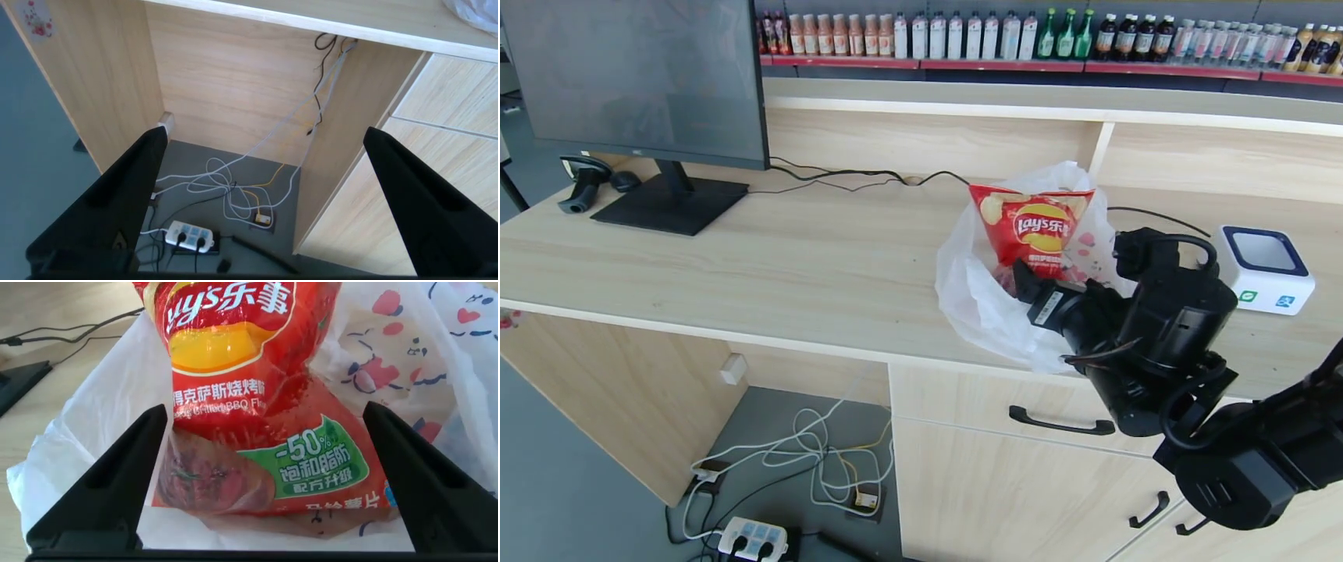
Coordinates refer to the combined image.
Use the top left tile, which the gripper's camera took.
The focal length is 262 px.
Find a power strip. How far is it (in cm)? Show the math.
Location: (191, 232)
Edge pixels: (187, 248), (193, 226)
Apparent size = sqrt((193 - 187)^2 + (248 - 226)^2) = 23 px
Physical size ≈ 8.7 cm
Distance from the camera = focal length * physical size / apparent size = 262 * 8.7 / 23 = 99.1 cm
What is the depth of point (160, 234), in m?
1.119
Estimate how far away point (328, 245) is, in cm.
94.5
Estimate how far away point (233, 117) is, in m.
1.212
